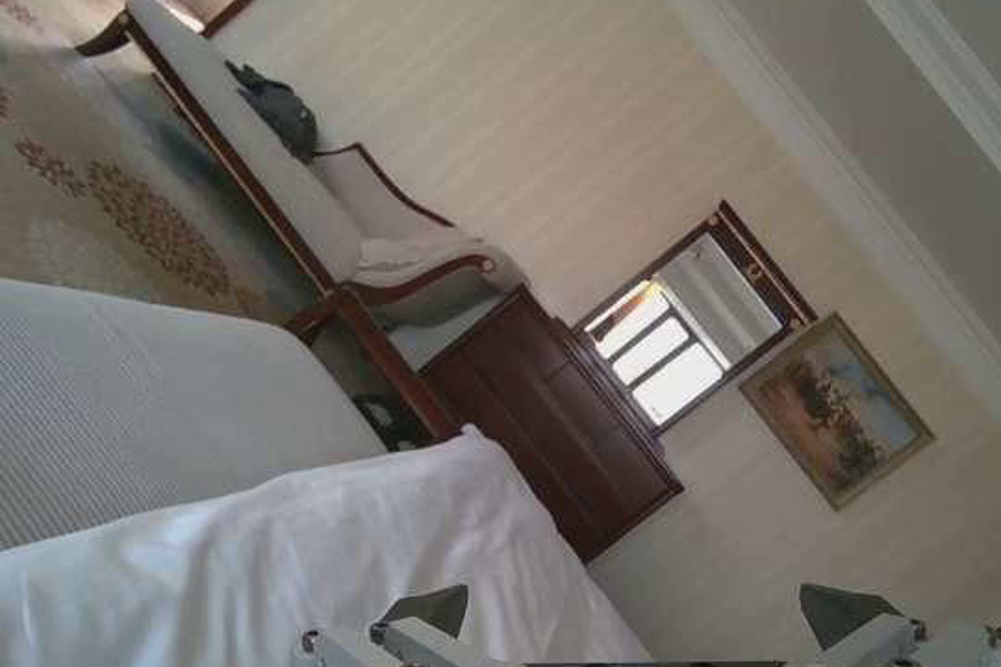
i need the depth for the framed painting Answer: roughly 367 centimeters
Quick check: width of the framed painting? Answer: roughly 81 centimeters
